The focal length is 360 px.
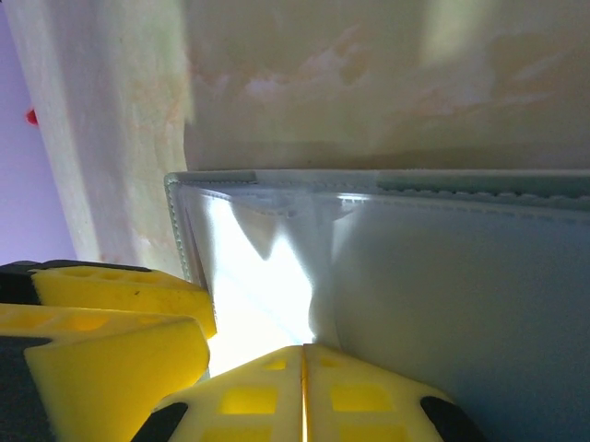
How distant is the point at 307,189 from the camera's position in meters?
0.085

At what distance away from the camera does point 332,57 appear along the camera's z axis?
0.236 ft

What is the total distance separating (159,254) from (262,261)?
114mm

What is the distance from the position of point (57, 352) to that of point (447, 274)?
3.04 inches

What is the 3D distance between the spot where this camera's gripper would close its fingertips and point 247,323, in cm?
3.6

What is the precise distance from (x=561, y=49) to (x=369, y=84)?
0.030 metres

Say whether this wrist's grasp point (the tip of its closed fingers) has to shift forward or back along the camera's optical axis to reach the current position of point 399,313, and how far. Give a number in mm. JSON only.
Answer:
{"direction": "back", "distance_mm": 21}

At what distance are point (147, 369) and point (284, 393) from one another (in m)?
0.039

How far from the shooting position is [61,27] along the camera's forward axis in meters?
0.243

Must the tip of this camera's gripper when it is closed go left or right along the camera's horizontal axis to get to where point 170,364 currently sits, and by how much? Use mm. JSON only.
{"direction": "left", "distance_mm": 34}

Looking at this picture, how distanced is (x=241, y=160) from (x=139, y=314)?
0.051m

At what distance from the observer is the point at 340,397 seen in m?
0.071

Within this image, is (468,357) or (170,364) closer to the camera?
(468,357)

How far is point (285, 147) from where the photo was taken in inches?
3.56

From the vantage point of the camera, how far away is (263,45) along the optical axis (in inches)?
3.43

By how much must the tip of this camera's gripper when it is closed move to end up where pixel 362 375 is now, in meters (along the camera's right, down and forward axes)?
(0.012, -0.005, -0.020)

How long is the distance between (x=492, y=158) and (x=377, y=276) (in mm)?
32

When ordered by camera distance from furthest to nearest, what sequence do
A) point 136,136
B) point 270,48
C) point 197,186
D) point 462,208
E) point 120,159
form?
point 120,159
point 136,136
point 197,186
point 270,48
point 462,208

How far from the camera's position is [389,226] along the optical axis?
0.068 meters

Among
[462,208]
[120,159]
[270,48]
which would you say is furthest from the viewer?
[120,159]

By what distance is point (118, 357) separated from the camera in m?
0.081

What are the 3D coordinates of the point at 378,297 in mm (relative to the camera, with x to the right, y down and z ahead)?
(17, 16, 75)

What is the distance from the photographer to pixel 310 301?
92 millimetres

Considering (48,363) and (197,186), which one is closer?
(48,363)

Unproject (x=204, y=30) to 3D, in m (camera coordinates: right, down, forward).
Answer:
(-0.028, -0.057, 0.106)

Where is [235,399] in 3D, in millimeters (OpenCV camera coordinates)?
(-12, 35, 70)

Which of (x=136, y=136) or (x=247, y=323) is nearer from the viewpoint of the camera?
(x=247, y=323)
